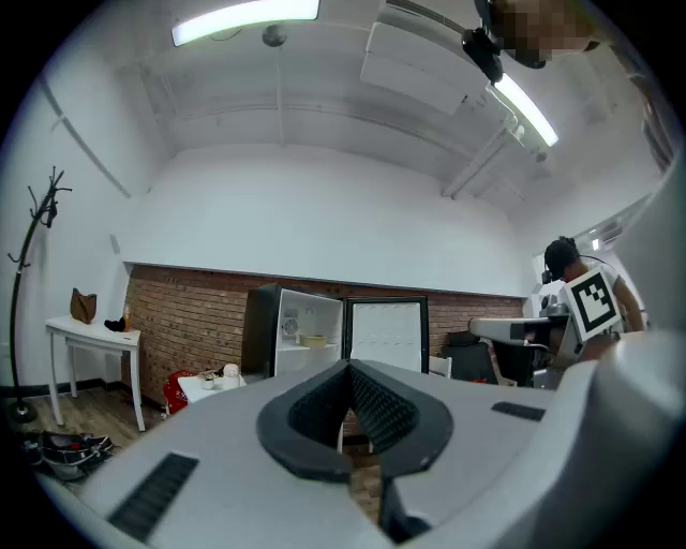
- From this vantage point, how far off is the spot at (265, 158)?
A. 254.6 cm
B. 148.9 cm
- B. 148.9 cm
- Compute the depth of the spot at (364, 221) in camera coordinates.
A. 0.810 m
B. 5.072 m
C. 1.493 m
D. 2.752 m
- C. 1.493 m
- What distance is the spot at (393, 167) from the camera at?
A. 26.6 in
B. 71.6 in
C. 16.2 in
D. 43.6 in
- B. 71.6 in
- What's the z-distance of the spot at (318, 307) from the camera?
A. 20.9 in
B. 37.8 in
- B. 37.8 in
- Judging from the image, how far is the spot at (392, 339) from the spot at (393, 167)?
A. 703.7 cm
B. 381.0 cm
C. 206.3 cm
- C. 206.3 cm
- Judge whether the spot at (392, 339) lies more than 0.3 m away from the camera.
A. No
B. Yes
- B. Yes
